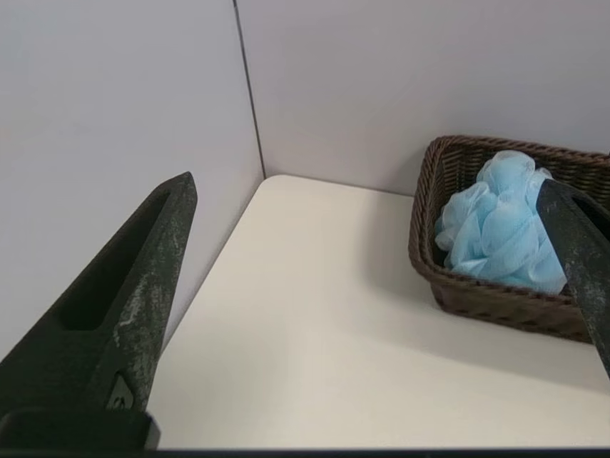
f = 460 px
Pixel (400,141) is 8.4 centimeters above the table.
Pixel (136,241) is 34.3 centimeters above the table.
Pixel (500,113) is 13.9 centimeters above the table.
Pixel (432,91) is 15.5 centimeters above the table.
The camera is 41.3 centimeters above the table.
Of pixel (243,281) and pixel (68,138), pixel (243,281) is lower.
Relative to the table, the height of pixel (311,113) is 10.8 centimeters.
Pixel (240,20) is 21.5 centimeters above the table.
